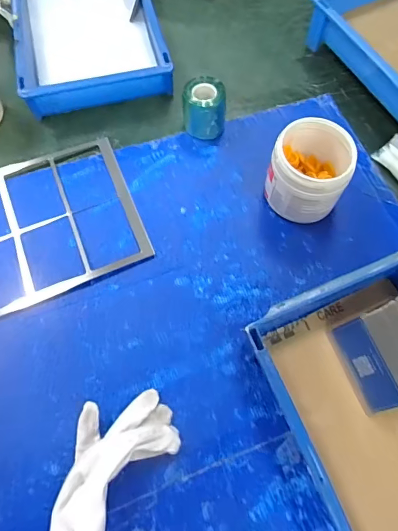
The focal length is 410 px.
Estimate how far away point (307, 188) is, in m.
0.467
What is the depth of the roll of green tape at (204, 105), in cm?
56.7
